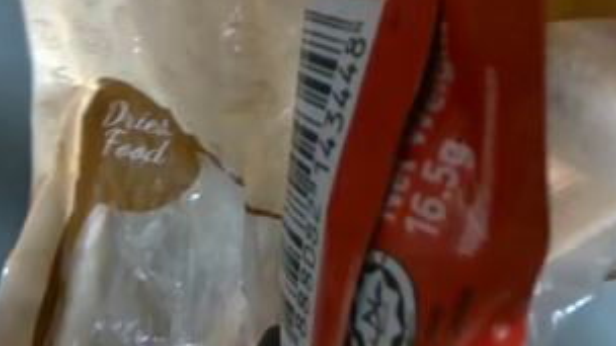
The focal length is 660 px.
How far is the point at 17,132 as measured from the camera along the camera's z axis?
0.132 metres

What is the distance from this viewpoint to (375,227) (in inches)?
2.35

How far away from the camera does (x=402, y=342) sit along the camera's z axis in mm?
59

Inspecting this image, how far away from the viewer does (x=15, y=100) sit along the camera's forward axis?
0.428ft

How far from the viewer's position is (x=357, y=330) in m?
0.062

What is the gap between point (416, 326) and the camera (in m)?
0.058
